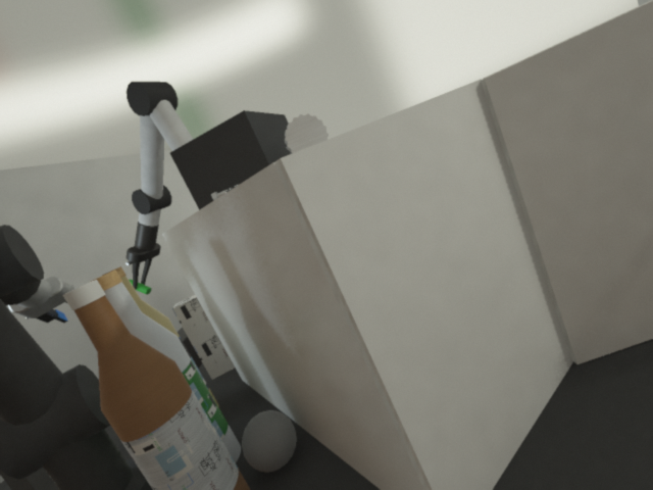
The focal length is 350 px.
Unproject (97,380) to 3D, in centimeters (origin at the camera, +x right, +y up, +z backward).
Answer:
(-32.9, -19.4, -50.4)

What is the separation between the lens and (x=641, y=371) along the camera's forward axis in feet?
1.14

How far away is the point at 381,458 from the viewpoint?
308mm

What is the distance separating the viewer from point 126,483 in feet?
1.54

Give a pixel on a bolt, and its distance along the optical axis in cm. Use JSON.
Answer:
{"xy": [304, 133], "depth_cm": 38.3}

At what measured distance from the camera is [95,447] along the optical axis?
45.1cm

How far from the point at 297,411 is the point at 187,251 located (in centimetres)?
28.3

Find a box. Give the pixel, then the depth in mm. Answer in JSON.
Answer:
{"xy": [231, 153], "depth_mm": 445}

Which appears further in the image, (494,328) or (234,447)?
(234,447)

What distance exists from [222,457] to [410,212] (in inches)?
12.93

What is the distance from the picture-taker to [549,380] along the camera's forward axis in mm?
365

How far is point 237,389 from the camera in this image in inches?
26.40

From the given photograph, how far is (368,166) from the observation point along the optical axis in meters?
0.25

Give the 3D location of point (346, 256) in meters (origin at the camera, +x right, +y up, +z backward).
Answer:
(0.013, -0.008, -0.236)

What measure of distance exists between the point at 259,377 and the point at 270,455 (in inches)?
6.19

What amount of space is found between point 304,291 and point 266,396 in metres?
0.39

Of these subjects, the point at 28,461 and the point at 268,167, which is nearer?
the point at 268,167

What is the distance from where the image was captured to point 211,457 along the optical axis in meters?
0.36

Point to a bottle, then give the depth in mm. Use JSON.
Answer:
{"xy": [152, 404], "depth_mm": 334}

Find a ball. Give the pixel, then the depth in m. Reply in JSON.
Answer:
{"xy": [268, 441], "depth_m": 0.408}

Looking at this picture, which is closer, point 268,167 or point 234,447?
point 268,167
